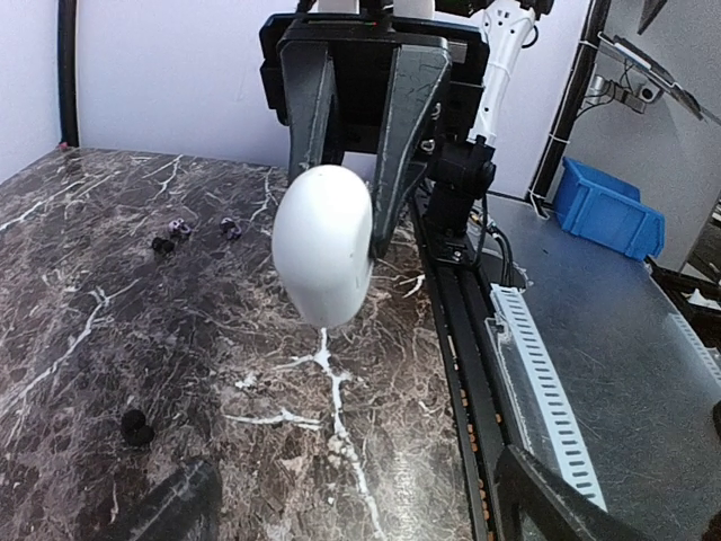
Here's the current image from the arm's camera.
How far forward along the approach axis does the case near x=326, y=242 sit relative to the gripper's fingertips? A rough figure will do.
3 cm

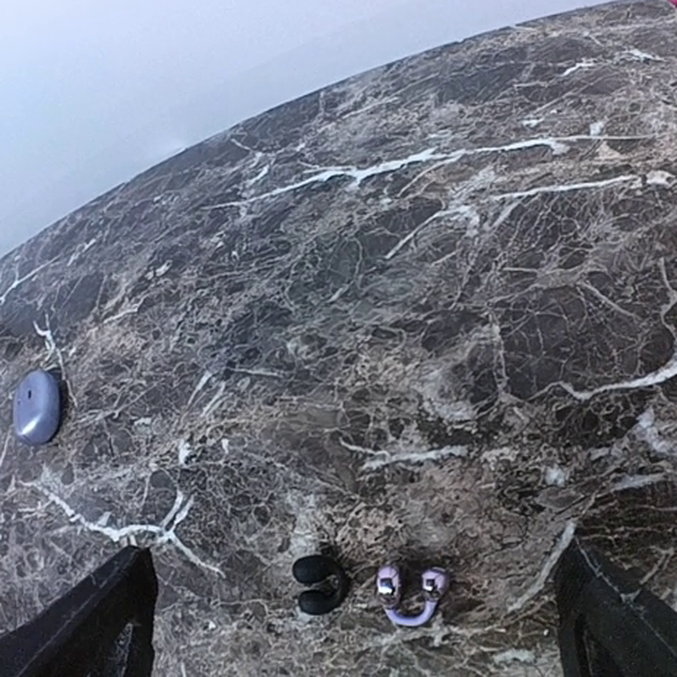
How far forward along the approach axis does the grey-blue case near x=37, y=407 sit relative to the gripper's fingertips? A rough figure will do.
20 cm

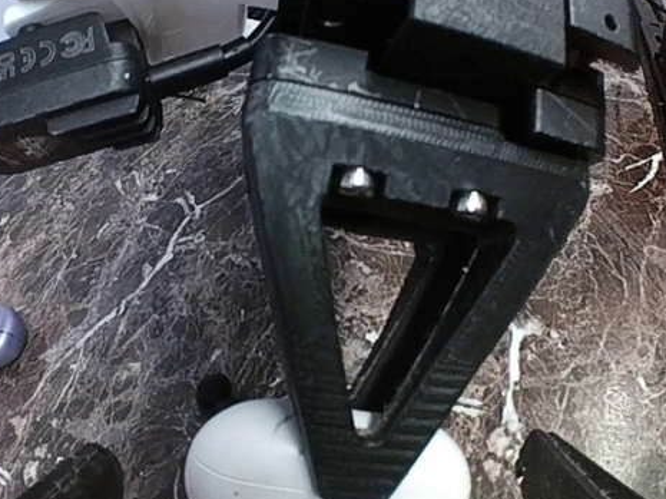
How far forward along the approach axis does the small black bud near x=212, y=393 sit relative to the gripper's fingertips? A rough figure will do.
12 cm

